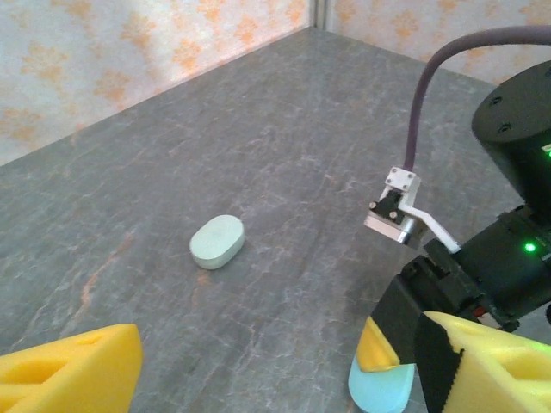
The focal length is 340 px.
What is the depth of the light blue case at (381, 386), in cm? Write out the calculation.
True size: about 4.3 cm
Edges: (347, 381), (409, 391)
Apparent size = sqrt((409 - 347)^2 + (391 - 381)^2) = 63 px
Distance from the camera = focal length * true size / apparent size = 340 * 4.3 / 63 = 23.2 cm
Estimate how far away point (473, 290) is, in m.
0.195
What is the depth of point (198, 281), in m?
0.330
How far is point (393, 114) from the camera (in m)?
0.508
